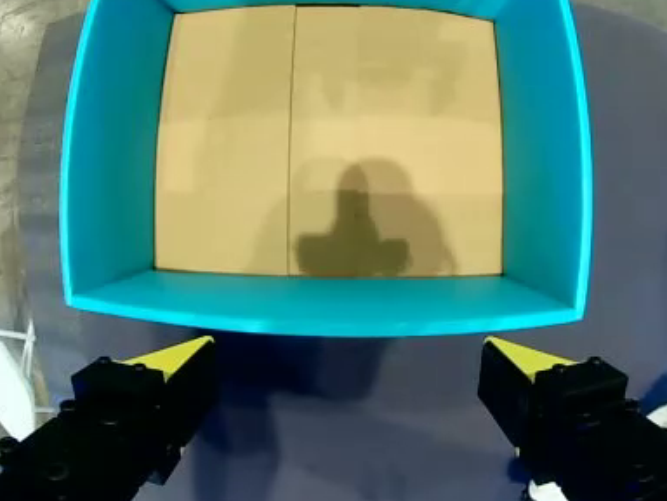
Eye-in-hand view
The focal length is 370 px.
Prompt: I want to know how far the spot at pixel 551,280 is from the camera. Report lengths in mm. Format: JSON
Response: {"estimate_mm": 244}

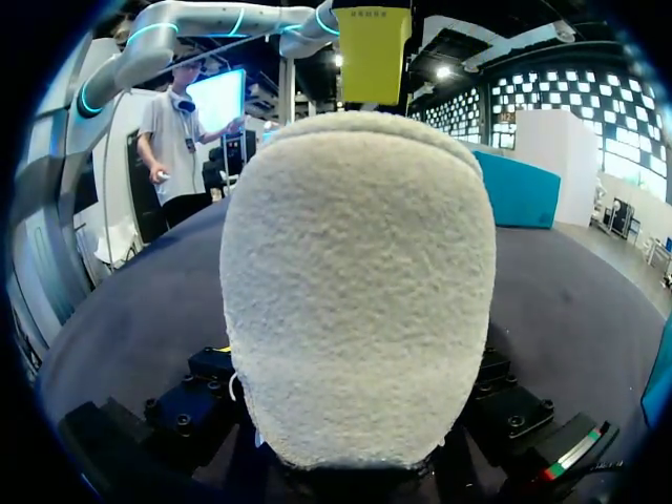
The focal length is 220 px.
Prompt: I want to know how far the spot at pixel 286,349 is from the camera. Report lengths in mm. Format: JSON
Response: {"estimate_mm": 46}

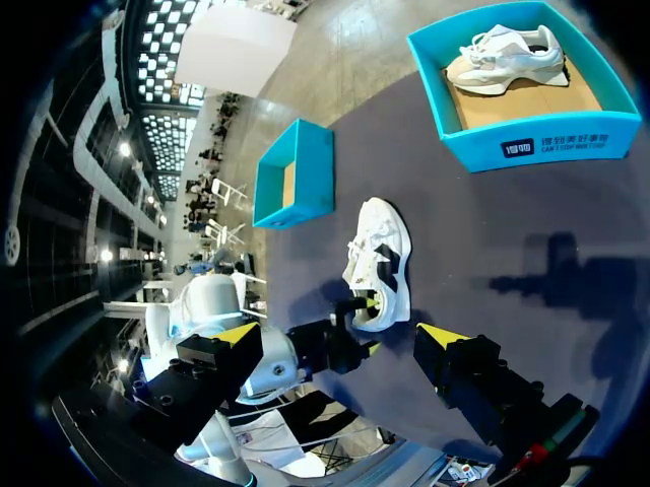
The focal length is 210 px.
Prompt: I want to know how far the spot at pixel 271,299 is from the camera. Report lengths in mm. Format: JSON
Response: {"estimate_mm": 1017}

